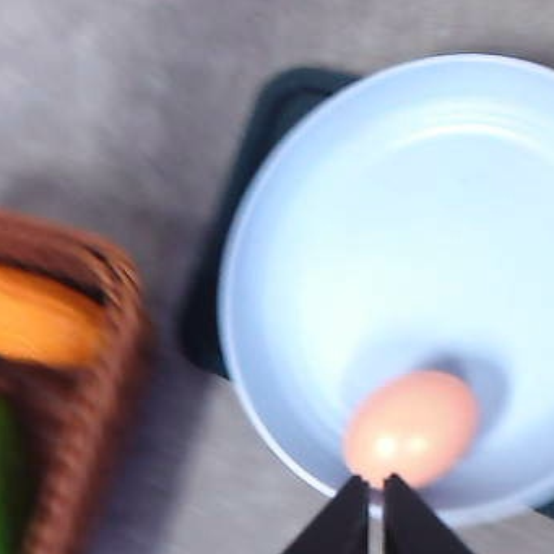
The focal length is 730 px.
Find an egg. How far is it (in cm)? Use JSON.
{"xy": [411, 431], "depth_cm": 28.5}
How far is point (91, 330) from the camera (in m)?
0.36
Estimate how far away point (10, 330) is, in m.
0.36
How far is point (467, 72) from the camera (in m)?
0.31
